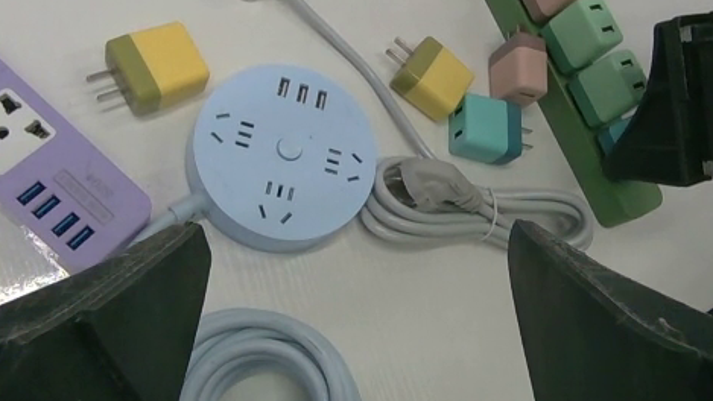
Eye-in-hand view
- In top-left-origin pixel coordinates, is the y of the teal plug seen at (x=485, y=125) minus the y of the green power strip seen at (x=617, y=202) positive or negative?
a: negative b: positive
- a: negative
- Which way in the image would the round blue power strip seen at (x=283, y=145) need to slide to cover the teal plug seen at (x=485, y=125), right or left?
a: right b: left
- a: right
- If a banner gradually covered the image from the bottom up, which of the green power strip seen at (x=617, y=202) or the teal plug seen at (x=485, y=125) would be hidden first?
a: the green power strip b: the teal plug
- a: the green power strip
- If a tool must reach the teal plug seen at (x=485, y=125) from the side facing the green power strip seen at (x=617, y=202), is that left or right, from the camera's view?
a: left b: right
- b: right
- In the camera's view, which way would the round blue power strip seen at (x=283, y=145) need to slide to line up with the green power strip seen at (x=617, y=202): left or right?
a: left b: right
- b: right
